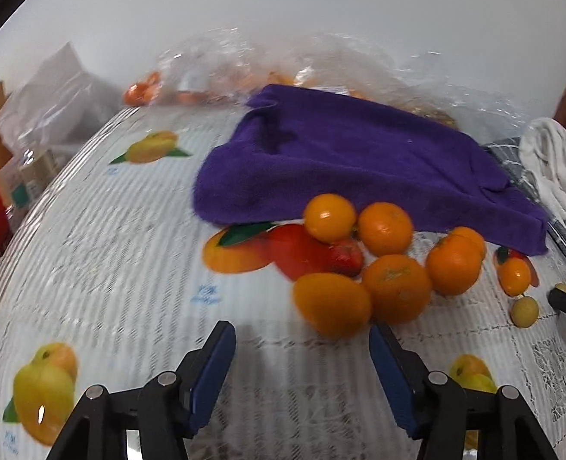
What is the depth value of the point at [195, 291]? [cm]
14.1 centimetres.

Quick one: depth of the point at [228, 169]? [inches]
6.6 inches.

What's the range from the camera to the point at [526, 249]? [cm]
20.1 centimetres.

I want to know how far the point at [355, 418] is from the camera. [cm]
9.8 centimetres.

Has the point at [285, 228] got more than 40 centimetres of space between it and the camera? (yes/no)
No.

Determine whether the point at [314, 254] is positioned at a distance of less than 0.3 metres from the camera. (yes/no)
Yes.

